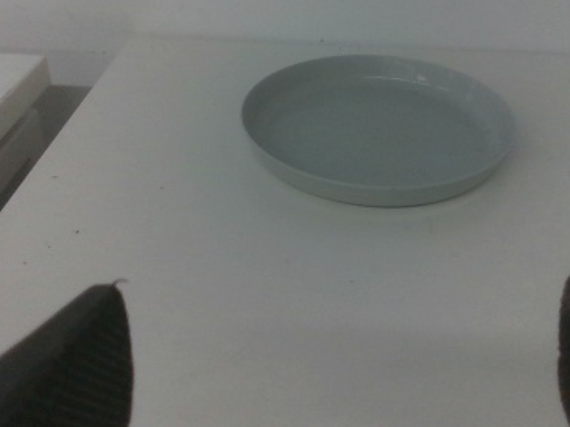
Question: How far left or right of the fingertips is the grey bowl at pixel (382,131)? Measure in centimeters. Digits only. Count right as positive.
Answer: 3.8

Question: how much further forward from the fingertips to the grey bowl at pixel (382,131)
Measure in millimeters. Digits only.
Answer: 353

